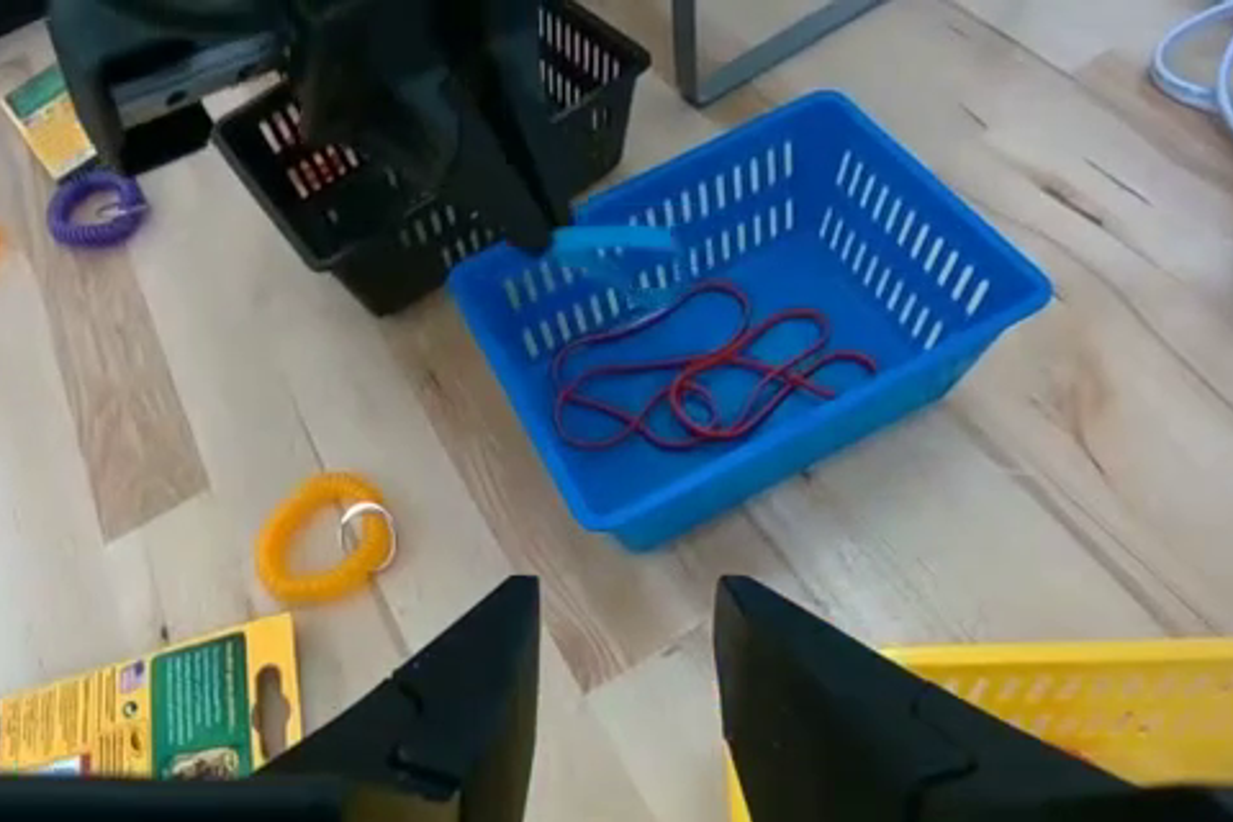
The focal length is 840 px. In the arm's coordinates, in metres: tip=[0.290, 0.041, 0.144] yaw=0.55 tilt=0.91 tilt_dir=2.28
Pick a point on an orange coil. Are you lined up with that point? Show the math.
Orange coil: at (324, 538)
Where the gripper would land if lowered vertically: (689, 799)
Error right in the image ≈ -0.125 m
Error up in the image ≈ 0.093 m
Image right, in the arm's axes = (cos(yaw), sin(yaw)) = (cos(0.55), sin(0.55)) = (0.853, 0.523)
Image up, in the arm's axes = (-sin(yaw), cos(yaw)) = (-0.523, 0.853)
Move = error right * image right + error up * image up = -0.125 * (0.853, 0.523) + 0.093 * (-0.523, 0.853) = (-0.155, 0.014) m
Goal = tip + move = (0.290, 0.041) + (-0.155, 0.014) = (0.135, 0.055) m
Distance to move = sqrt((-0.155)^2 + 0.014^2) = 0.156 m
Lined up (within 0.02 m)? 0.156 >= 0.02, so no
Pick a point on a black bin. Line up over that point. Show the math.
Black bin: at (384, 253)
Where the gripper would land if lowered vertically: (689, 799)
Error right in the image ≈ -0.096 m
Error up in the image ≈ 0.188 m
Image right, in the arm's axes = (cos(yaw), sin(yaw)) = (cos(0.55), sin(0.55)) = (0.853, 0.523)
Image up, in the arm's axes = (-sin(yaw), cos(yaw)) = (-0.523, 0.853)
Move = error right * image right + error up * image up = -0.096 * (0.853, 0.523) + 0.188 * (-0.523, 0.853) = (-0.180, 0.110) m
Goal = tip + move = (0.290, 0.041) + (-0.180, 0.110) = (0.110, 0.151) m
Distance to move = sqrt((-0.180)^2 + 0.110^2) = 0.211 m
Lined up to begin with (within 0.02 m)? 0.211 >= 0.02, so no
